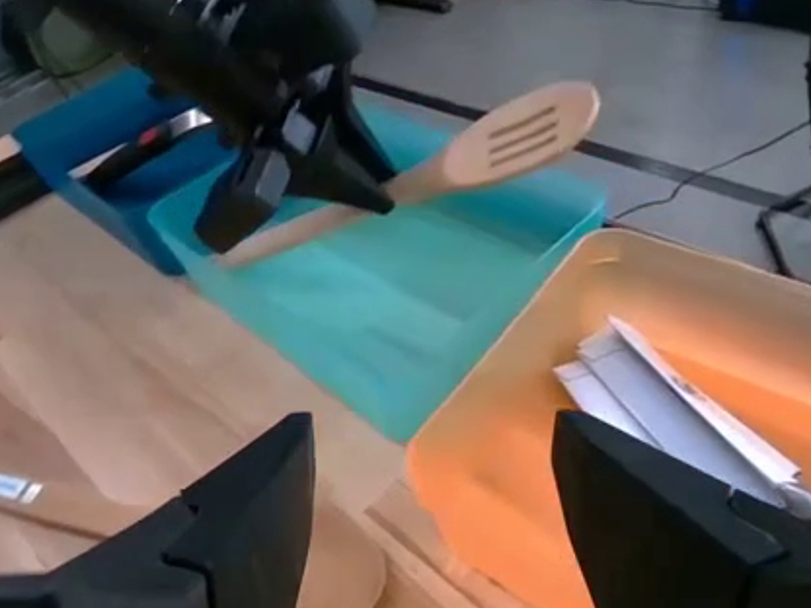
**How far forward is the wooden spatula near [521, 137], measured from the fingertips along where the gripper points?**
Still 7.8 inches.

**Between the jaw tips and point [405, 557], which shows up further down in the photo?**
In the photo, point [405, 557] appears further down.

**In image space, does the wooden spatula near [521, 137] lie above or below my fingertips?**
In the photo, the wooden spatula near [521, 137] is above the fingertips.

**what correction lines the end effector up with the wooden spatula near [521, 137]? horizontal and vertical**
Slide 2.0 inches to the right and 1.4 inches up.

